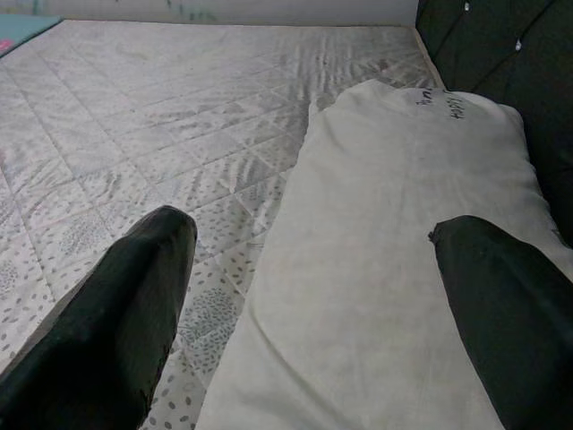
[INFO] closer: pixel <167, 150> or pixel <352, 141>: pixel <352, 141>
[INFO] pixel <388, 173> camera depth (inches): 15.1
[INFO] pixel <167, 150> to pixel <369, 374> dist (inches): 22.9
[INFO] nearer of pixel <295, 334> and pixel <45, 73>: pixel <295, 334>
[INFO] camera range gap pixel <13, 96> over pixel <369, 374> (inches): 24.6
[INFO] straight-line distance pixel <45, 73> to pixel <388, 173> (inches): 40.0
[INFO] est. distance pixel <295, 334> to pixel <352, 141> (inches): 10.0
